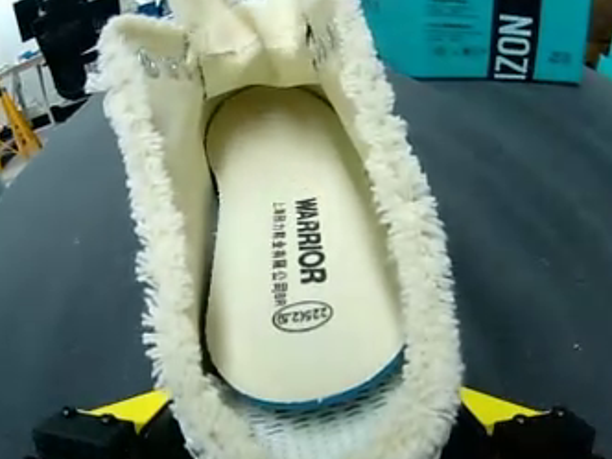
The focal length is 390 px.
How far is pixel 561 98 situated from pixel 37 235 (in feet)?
1.478

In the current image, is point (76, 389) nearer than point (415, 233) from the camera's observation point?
No

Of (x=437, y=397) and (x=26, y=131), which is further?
(x=26, y=131)

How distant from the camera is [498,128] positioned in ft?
0.819

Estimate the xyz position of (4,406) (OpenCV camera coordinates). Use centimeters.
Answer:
(-12.2, 7.0, 10.9)

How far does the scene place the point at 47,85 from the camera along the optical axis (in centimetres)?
278.2

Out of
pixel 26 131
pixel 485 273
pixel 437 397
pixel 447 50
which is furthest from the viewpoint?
pixel 26 131

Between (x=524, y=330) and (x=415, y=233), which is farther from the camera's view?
(x=524, y=330)

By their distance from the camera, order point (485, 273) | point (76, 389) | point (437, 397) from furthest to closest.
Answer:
point (485, 273)
point (76, 389)
point (437, 397)

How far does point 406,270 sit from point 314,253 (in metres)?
0.037

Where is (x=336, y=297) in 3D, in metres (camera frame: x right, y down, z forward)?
(0.008, 0.018, 0.103)

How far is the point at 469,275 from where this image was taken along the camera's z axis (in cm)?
14.5

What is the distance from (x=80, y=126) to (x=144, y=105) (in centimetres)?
32.9

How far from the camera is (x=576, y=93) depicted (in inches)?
12.66

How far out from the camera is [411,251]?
0.081 metres

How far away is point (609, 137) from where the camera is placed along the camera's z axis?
0.240 metres

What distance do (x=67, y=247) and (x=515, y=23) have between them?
41.5 centimetres

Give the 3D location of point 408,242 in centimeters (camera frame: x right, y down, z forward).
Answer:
(2.2, 0.3, 8.2)

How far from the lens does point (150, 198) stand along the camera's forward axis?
3.42 inches

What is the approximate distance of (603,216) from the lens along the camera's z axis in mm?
165

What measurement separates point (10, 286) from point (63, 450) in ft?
0.503

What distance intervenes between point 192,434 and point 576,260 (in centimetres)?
16.5

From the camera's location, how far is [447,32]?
0.310 metres
